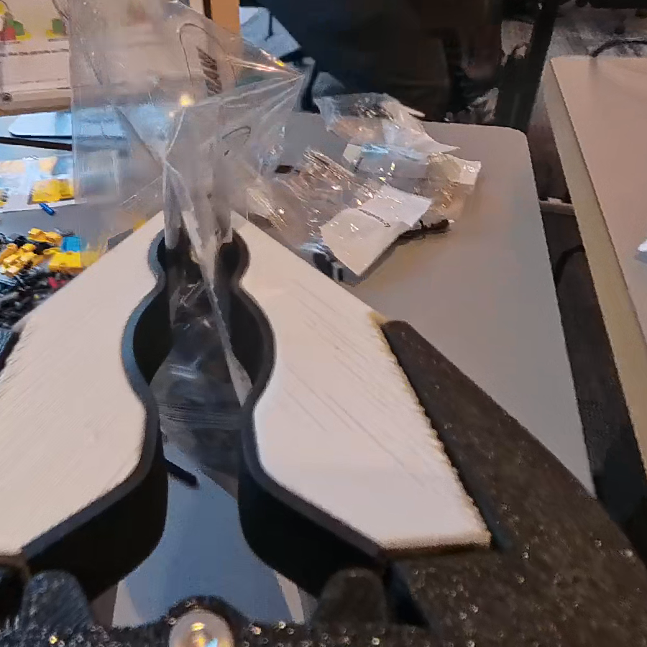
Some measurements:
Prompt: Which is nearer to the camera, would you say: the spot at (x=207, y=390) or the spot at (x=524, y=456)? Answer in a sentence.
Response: Out of the spot at (x=207, y=390) and the spot at (x=524, y=456), closest to the camera is the spot at (x=524, y=456).

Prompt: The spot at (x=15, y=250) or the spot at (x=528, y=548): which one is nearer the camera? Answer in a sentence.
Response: Of the spot at (x=528, y=548) and the spot at (x=15, y=250), the one nearer the lens is the spot at (x=528, y=548).

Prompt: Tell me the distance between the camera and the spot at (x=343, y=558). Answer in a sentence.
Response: The camera depth at the spot at (x=343, y=558) is 70 mm.

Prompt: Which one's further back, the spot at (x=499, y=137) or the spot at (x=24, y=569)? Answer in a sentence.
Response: Between the spot at (x=499, y=137) and the spot at (x=24, y=569), the object deeper in the scene is the spot at (x=499, y=137).

